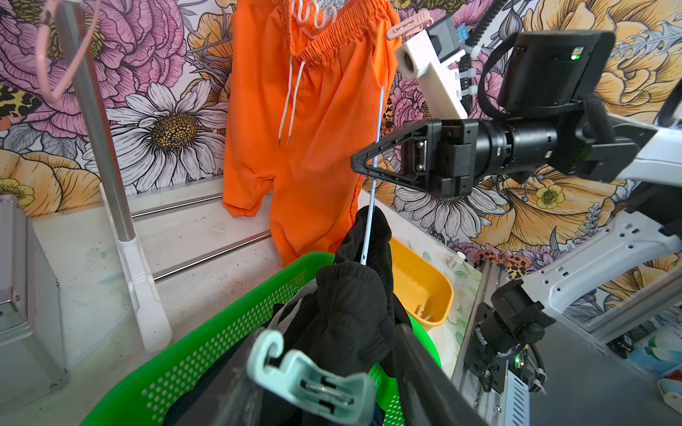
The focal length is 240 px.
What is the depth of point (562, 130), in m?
0.24
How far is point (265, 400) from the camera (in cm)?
16.7
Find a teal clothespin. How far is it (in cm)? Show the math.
Pixel: (295, 380)
Endpoints: (251, 351), (373, 410)
Size in pixels = √((373 - 251)² + (410 - 351)²) = 136 px
True size ≈ 4.4 cm
Distance from the camera = focal length · true size / size in pixels = 240 · 4.4 / 136 = 7.8 cm
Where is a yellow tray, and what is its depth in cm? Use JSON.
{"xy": [422, 289], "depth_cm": 57.9}
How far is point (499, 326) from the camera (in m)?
0.48
